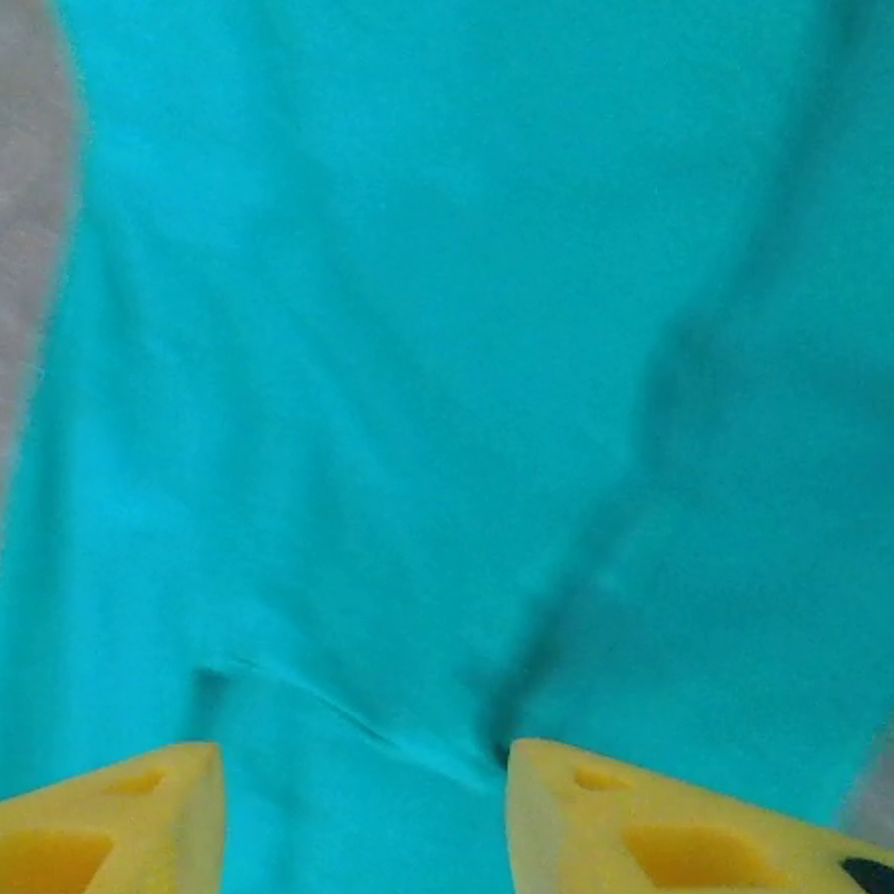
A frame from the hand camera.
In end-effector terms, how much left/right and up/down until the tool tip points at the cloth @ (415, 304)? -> Adjust 0.011 m right and 0.032 m up.
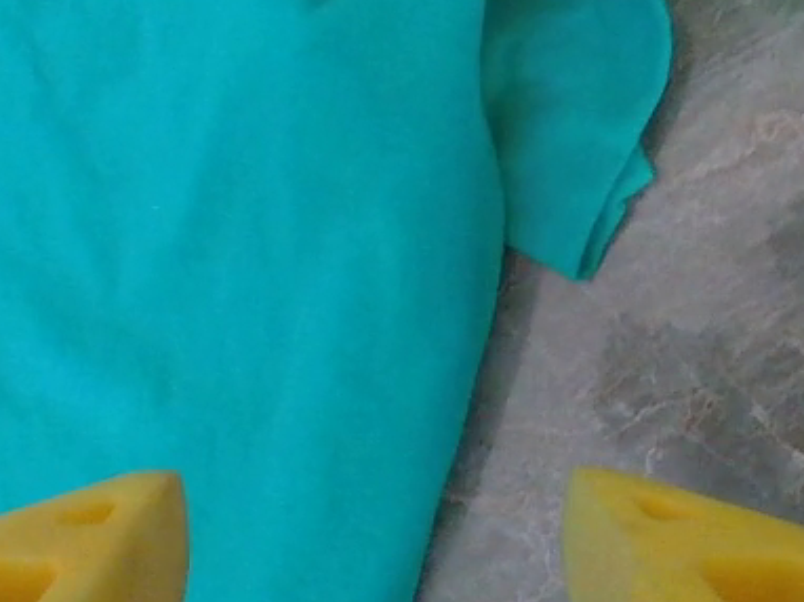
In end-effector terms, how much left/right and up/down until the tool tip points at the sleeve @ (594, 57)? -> Adjust 0.048 m right and 0.022 m up.
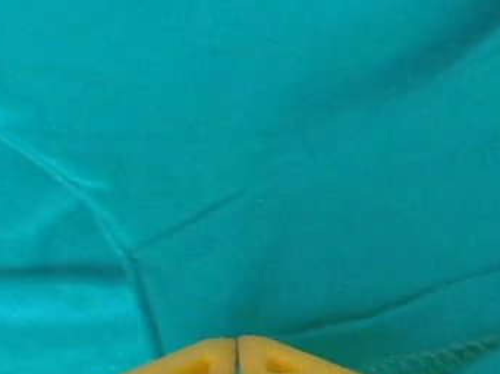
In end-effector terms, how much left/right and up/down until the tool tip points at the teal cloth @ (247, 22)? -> Adjust 0.002 m right and 0.043 m up.
